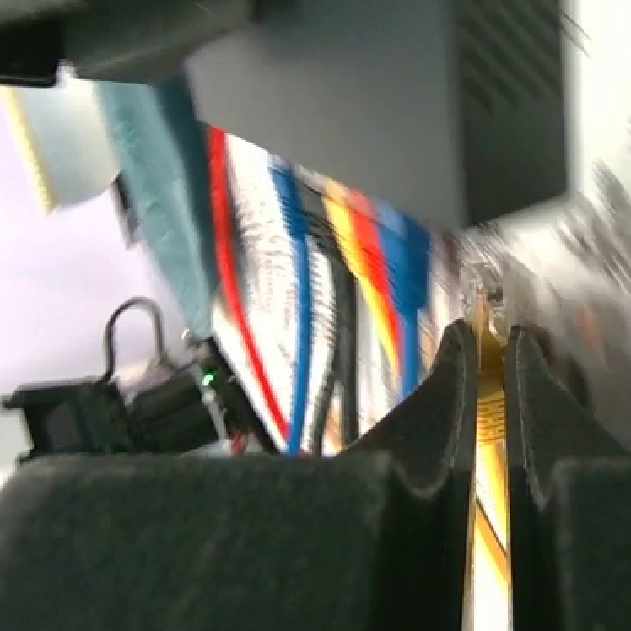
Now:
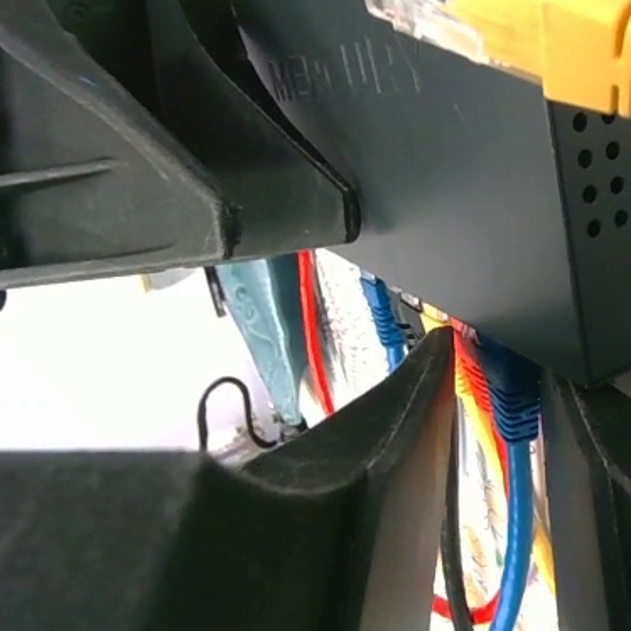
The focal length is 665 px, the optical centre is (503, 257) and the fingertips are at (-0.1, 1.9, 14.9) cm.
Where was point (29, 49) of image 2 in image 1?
out of view
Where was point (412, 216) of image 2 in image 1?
[310, 55]
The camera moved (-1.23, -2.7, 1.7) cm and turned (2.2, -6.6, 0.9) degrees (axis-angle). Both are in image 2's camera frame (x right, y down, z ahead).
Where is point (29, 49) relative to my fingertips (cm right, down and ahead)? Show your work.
In image 1: out of view, so can't triangulate
Depth ≈ 14.0 cm
Right of the camera = (x - centre x) * depth / focal length = (29 - 503) * 14.0 / 665 = -10.0 cm
Down from the camera = (y - centre y) * depth / focal length = (49 - 257) * 14.0 / 665 = -4.4 cm
From the fingertips = (right, down, depth) - fingertips = (-10.0, -4.4, 14.0) - (-0.1, 1.9, 14.9) = (-9.9, -6.3, -0.9) cm
Between the fingers? no
